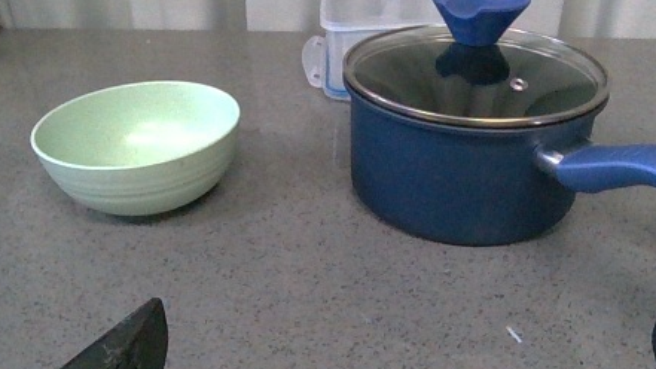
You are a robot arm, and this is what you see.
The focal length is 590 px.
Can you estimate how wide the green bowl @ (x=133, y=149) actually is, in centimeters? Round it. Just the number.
12
